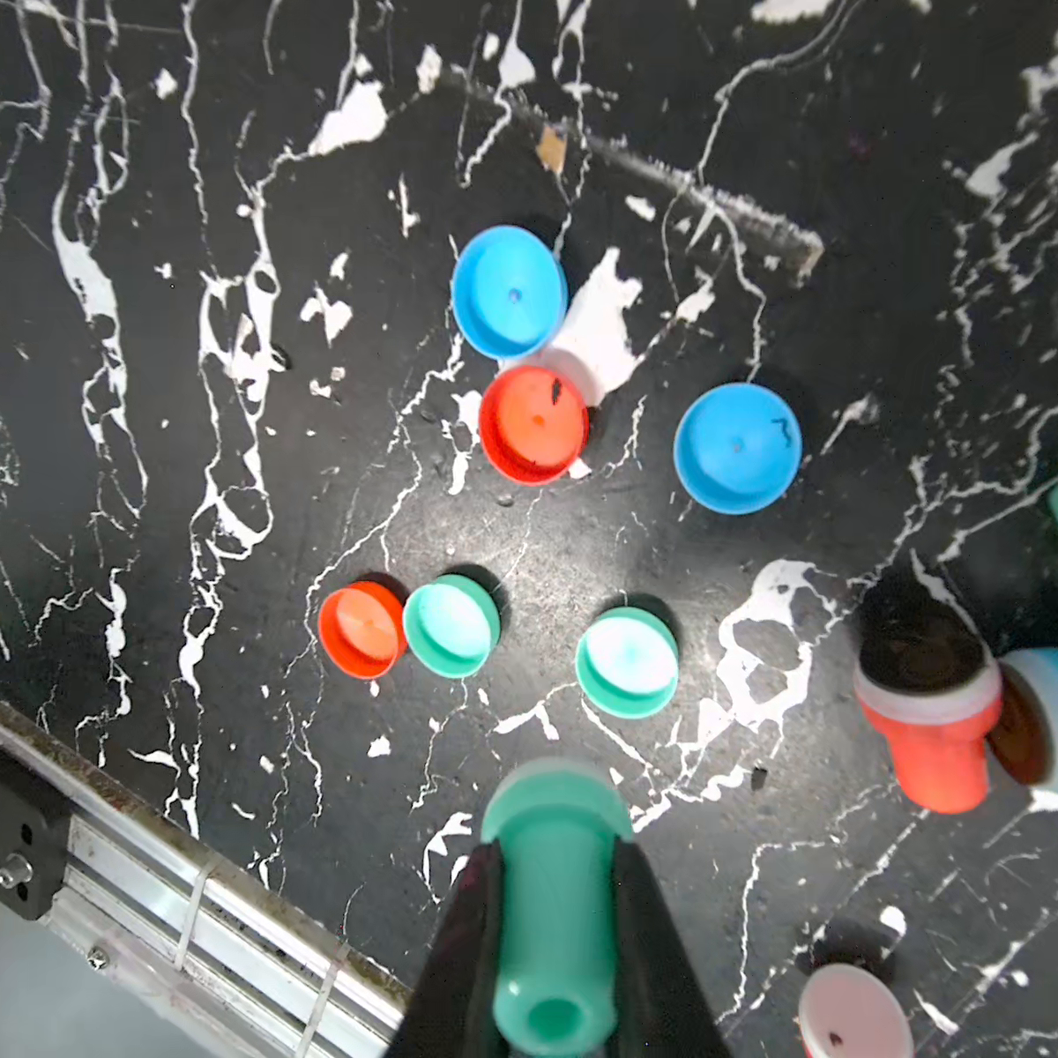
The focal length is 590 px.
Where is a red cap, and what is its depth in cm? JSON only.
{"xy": [361, 629], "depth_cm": 17.8}
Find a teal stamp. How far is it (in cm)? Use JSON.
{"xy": [555, 952], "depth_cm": 7.8}
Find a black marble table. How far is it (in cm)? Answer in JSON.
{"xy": [22, 274], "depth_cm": 18.0}
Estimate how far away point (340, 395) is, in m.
0.16
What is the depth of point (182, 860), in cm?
23.7
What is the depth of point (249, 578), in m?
0.19
